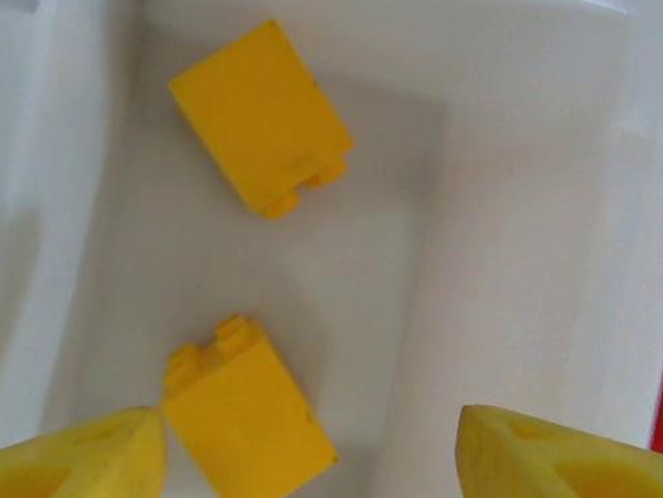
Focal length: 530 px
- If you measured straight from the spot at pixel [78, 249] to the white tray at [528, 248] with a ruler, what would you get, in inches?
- 4.2 in.
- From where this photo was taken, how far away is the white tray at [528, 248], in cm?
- 11.9 cm.
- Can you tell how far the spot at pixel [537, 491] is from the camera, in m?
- 0.065 m.
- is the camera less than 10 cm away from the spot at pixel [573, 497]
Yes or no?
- Yes.
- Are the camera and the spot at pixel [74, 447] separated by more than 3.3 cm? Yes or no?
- Yes.
